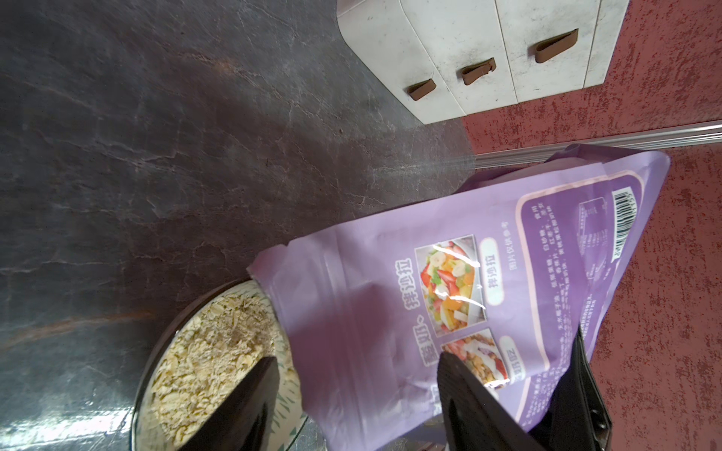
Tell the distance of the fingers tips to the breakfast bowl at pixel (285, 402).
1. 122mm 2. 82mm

1

